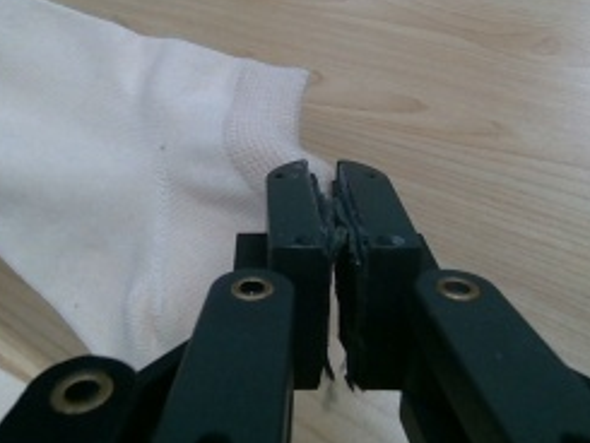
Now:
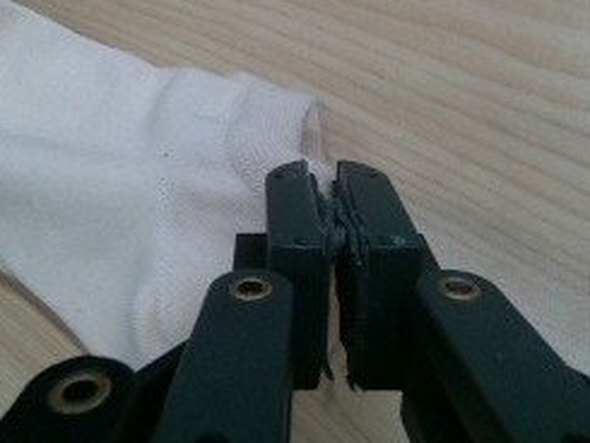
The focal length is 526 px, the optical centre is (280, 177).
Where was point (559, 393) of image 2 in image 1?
on the gripper
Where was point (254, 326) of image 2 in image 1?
on the gripper
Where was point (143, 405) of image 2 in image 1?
on the gripper
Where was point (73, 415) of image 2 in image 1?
on the gripper
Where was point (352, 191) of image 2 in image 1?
on the gripper
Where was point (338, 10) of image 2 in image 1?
hidden
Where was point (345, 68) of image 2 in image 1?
hidden
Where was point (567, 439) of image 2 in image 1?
on the gripper
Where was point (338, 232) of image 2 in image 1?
on the gripper
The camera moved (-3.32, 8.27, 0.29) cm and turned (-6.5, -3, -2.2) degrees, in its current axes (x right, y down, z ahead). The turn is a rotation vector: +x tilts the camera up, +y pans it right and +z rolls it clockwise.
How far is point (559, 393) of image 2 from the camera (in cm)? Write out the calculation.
In image 1: it moves with the camera, so can't triangulate
Depth ≈ 5.2 cm
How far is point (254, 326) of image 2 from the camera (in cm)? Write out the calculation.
In image 1: it moves with the camera, so can't triangulate
Depth ≈ 6.3 cm
